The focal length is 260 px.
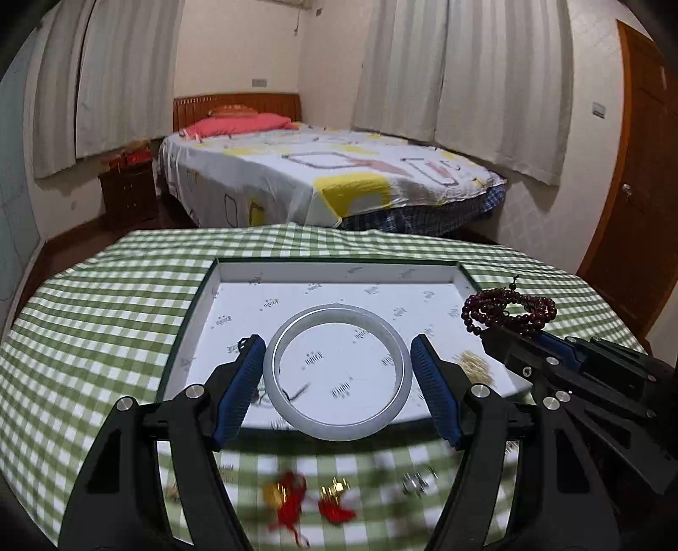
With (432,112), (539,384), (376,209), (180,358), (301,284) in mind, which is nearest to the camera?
(539,384)

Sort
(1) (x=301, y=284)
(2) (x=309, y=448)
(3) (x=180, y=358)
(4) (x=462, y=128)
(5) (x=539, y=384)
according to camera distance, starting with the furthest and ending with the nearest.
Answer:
(4) (x=462, y=128) → (1) (x=301, y=284) → (3) (x=180, y=358) → (2) (x=309, y=448) → (5) (x=539, y=384)

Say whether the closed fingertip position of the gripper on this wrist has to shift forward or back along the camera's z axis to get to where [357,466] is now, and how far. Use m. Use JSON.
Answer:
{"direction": "forward", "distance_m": 0.023}

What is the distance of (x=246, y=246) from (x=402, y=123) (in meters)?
1.73

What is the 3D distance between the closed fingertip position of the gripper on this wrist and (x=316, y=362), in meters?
0.12

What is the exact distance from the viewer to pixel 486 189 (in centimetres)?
123.1

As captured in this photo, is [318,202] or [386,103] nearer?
[318,202]

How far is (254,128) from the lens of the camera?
172.5 cm

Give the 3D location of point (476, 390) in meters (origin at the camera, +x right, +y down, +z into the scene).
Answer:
(0.046, 0.039, 0.072)

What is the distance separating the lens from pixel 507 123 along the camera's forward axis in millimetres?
1114

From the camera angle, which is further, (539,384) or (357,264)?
(357,264)

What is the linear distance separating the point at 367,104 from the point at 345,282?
6.606 ft

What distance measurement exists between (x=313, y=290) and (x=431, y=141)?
1.74 metres

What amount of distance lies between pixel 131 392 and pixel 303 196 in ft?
1.48

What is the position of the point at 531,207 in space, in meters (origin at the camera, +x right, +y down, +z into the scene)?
(1.211, -0.420, 1.285)

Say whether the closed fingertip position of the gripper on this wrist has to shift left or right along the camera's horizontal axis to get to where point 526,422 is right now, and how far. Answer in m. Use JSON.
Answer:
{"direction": "right", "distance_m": 0.061}

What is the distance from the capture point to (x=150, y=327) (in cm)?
23.7

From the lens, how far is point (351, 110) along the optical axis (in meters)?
2.03

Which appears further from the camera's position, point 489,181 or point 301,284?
point 489,181

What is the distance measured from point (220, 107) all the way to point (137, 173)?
0.89 metres

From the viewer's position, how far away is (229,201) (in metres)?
0.77

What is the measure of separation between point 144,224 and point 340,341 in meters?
2.03

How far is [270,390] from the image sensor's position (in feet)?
0.34

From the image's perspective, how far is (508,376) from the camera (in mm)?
222

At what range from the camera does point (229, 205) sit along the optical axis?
30.84 inches

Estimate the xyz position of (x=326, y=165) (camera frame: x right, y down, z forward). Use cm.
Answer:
(-3.3, -28.6, 64.8)

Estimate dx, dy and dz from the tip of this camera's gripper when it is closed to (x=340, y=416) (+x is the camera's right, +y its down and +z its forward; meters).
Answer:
(0.001, 0.080, 0.057)
